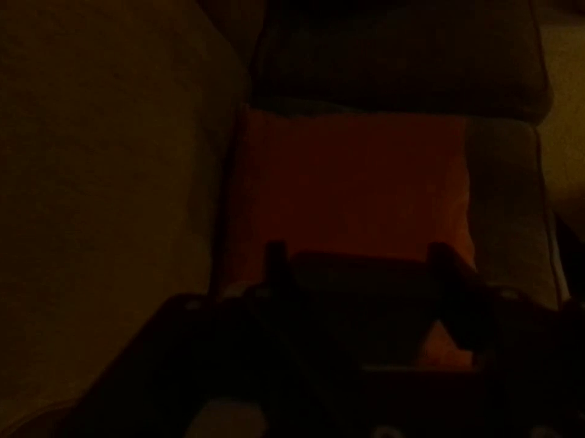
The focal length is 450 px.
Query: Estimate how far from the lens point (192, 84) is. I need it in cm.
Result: Roughly 63 centimeters.
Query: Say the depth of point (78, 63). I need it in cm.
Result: Roughly 46 centimeters.
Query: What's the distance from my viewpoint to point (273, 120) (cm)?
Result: Roughly 73 centimeters.
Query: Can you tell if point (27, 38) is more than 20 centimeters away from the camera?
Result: Yes.
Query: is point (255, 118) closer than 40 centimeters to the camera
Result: No.
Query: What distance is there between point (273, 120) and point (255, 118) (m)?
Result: Roughly 0.03 meters.
